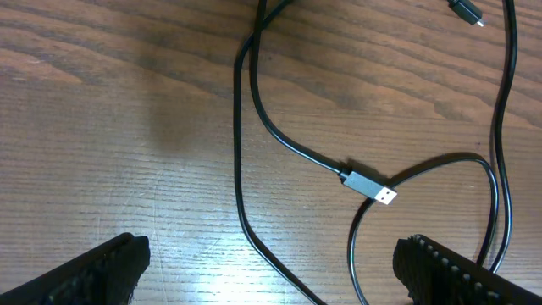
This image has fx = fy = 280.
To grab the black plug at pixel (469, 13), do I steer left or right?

right

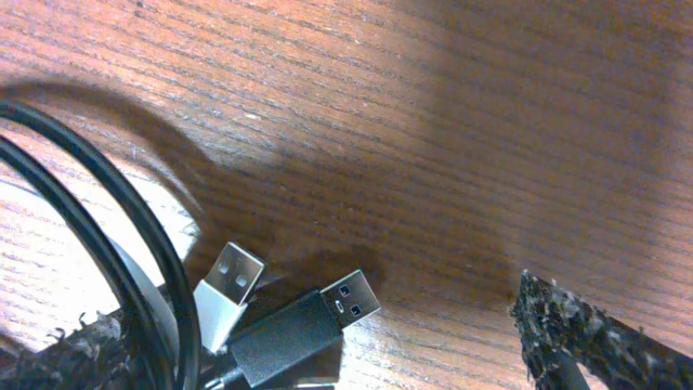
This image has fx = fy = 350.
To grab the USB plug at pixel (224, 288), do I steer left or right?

left

